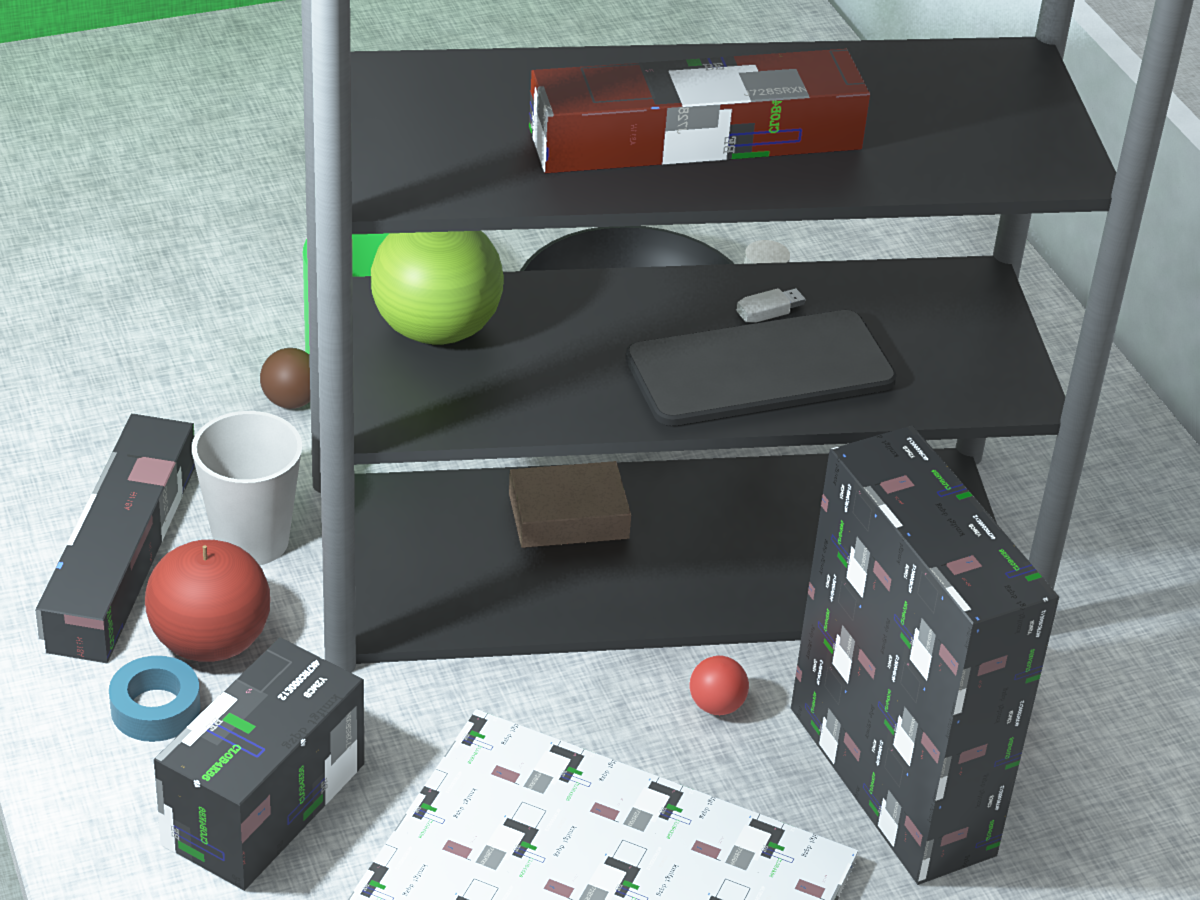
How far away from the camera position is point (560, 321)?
5.291ft

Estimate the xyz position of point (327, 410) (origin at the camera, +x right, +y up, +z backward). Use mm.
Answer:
(-155, 22, -1474)

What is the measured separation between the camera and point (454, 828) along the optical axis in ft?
4.96

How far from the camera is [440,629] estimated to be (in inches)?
64.50

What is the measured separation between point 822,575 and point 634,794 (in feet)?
0.56

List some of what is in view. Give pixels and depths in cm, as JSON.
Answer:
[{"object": "cup", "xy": [249, 480], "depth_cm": 162.4}, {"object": "box", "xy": [260, 762], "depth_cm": 145.8}]

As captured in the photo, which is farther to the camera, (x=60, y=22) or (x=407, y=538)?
(x=60, y=22)

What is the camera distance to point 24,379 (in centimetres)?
181.3

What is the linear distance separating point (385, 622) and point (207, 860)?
0.22 meters

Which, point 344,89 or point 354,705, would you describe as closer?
point 344,89

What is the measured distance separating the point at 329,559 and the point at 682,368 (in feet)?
0.79

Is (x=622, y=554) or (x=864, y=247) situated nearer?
(x=622, y=554)

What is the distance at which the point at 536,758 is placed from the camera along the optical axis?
155.7 centimetres

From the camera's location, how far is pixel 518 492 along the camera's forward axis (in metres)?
1.71

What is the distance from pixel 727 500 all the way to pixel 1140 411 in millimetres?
326

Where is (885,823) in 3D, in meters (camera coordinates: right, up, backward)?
(0.169, -0.221, -1.531)

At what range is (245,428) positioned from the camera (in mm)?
1678

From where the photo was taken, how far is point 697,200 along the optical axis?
4.698 feet
